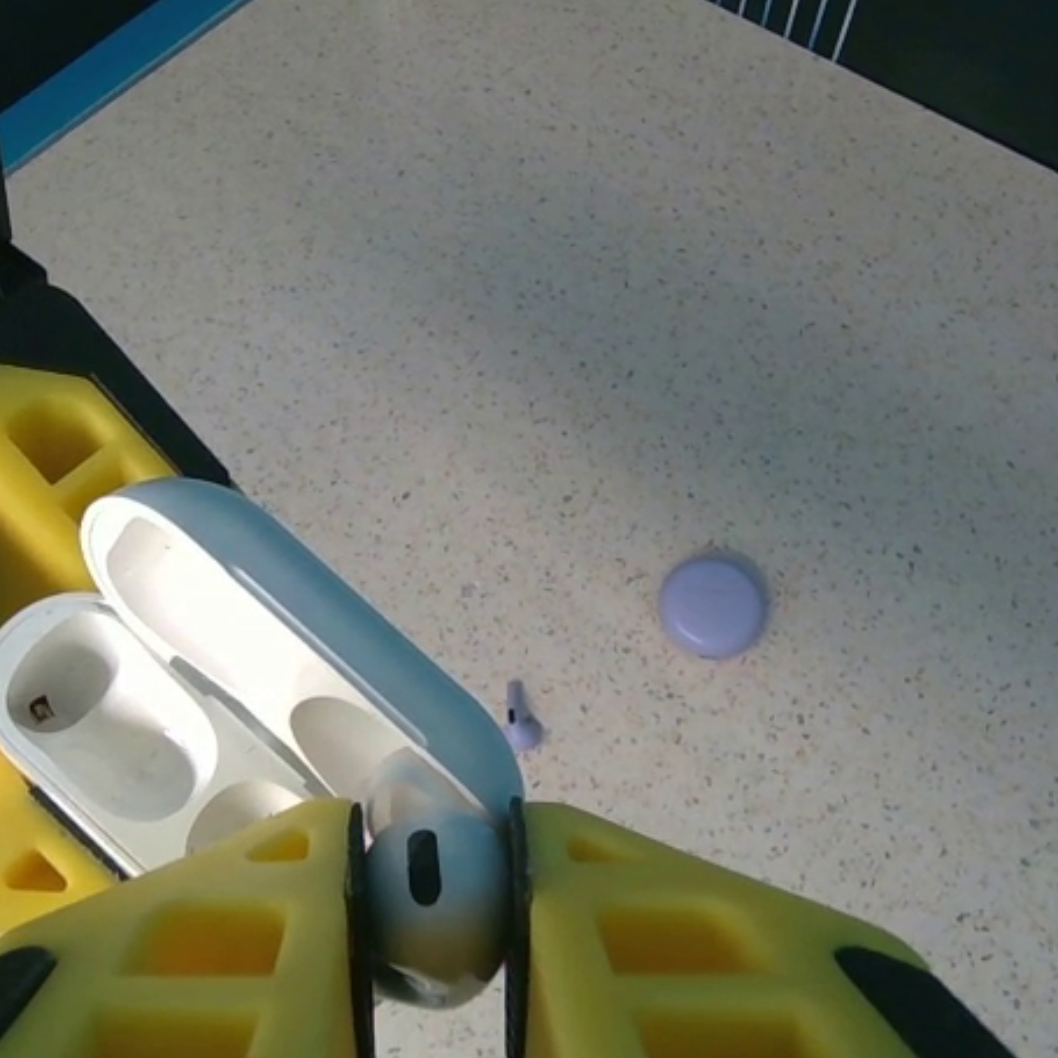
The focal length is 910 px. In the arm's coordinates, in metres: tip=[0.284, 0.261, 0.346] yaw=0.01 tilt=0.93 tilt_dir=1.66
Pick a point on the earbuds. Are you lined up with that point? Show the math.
Earbuds: pixel (433, 898)
Spot straight below the gripper: (437, 852)
Error right in the image ≈ 0.001 m
Error up in the image ≈ -0.006 m
Image right, in the arm's axes = (cos(yaw), sin(yaw)) = (cos(0.01), sin(0.01)) = (1.000, 0.010)
Image up, in the arm's axes = (-sin(yaw), cos(yaw)) = (-0.010, 1.000)
Move = error right × image right + error up × image up = 0.001 × (1.000, 0.010) + (-0.006) × (-0.010, 1.000) = (0.001, -0.006) m
Goal = tip + move = (0.284, 0.261) + (0.001, -0.006) = (0.285, 0.255) m
Distance to move = √(0.001² + (-0.006)²) = 0.006 m
Lined up (within 0.02 m)? 0.006 < 0.02, so yes
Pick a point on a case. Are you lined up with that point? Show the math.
Case: pixel (117, 726)
Spot straight below the gripper: (437, 852)
Error right in the image ≈ -0.038 m
Error up in the image ≈ 0.014 m
Image right, in the arm's axes = (cos(yaw), sin(yaw)) = (cos(0.01), sin(0.01)) = (1.000, 0.010)
Image up, in the arm's axes = (-sin(yaw), cos(yaw)) = (-0.010, 1.000)
Move = error right × image right + error up × image up = -0.038 × (1.000, 0.010) + 0.014 × (-0.010, 1.000) = (-0.038, 0.014) m
Goal = tip + move = (0.284, 0.261) + (-0.038, 0.014) = (0.246, 0.275) m
Distance to move = √((-0.038)² + 0.014²) = 0.040 m
Lined up (within 0.02 m)? 0.040 ≥ 0.02, so no
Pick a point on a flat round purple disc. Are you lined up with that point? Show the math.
Flat round purple disc: pixel (710, 605)
Spot straight below the gripper: (437, 852)
Error right in the image ≈ 0.094 m
Error up in the image ≈ 0.141 m
Image right, in the arm's axes = (cos(yaw), sin(yaw)) = (cos(0.01), sin(0.01)) = (1.000, 0.010)
Image up, in the arm's axes = (-sin(yaw), cos(yaw)) = (-0.010, 1.000)
Move = error right × image right + error up × image up = 0.094 × (1.000, 0.010) + 0.141 × (-0.010, 1.000) = (0.093, 0.142) m
Goal = tip + move = (0.284, 0.261) + (0.093, 0.142) = (0.377, 0.403) m
Distance to move = √(0.093² + 0.142²) = 0.170 m
Lined up (within 0.02 m)? 0.170 ≥ 0.02, so no
